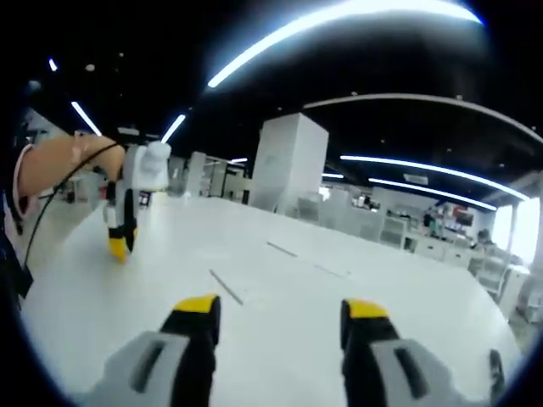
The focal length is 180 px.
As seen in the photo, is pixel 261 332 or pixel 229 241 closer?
pixel 261 332

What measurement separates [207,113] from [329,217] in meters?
3.88

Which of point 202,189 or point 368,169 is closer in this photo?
point 368,169

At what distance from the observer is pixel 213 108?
3.24 m

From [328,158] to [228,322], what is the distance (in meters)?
5.28

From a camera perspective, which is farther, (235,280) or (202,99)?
(202,99)

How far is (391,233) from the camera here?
72.06 inches

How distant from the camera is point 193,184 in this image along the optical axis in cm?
593.6

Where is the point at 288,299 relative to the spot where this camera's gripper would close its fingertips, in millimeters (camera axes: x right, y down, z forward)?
(5, 68, 120)

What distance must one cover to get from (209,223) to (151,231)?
27.3 cm

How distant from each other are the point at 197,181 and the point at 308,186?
14.696ft

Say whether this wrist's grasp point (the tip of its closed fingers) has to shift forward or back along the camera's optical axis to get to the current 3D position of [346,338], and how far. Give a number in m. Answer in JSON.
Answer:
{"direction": "back", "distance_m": 0.052}

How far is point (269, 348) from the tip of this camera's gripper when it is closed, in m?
0.08

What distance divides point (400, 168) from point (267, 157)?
4092 millimetres

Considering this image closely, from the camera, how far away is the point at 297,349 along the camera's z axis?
5.75 inches

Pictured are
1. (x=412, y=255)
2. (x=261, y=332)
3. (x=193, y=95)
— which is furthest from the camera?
(x=193, y=95)

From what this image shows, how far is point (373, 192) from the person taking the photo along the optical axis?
5.47m

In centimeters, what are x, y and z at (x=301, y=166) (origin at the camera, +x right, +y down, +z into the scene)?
(45.3, -95.8, 323.4)

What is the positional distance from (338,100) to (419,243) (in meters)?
2.44

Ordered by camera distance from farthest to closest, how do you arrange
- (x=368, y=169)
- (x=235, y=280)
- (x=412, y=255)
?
(x=368, y=169) > (x=412, y=255) > (x=235, y=280)

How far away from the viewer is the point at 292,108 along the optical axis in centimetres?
299.1

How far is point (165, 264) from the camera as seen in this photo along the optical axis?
25.8 centimetres

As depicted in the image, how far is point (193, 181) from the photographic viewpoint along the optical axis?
593.6cm

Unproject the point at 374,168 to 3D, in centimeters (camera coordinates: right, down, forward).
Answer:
(306.4, -155.8, 488.2)

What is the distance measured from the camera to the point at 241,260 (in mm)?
370

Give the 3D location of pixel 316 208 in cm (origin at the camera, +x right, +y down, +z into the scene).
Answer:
(57.4, -14.0, 261.1)

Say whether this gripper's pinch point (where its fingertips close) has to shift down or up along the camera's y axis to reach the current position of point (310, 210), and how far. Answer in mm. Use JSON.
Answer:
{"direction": "up", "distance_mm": 160}
